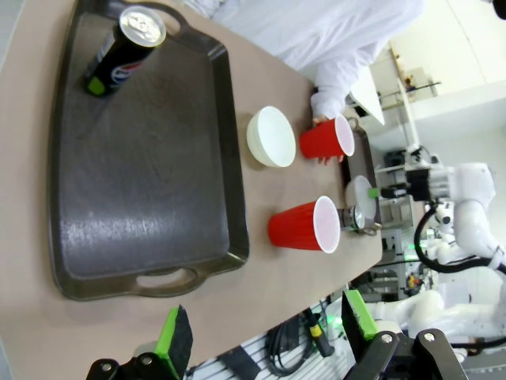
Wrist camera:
Question: Which lies at the greater depth: the white bowl near (269, 134) or the tray near (146, 193)?
Answer: The white bowl.

Question: i wonder if the red cup near (310, 226) is wider than 20 cm
Answer: No.

Question: Find which of the red cup near (310, 226) and the dark can near (139, 32) lies farther from the camera.
Answer: The red cup.

Question: Q: distance between the dark can near (139, 32) and the white bowl near (269, 134) (centimetres)?
Answer: ~30.3 cm.

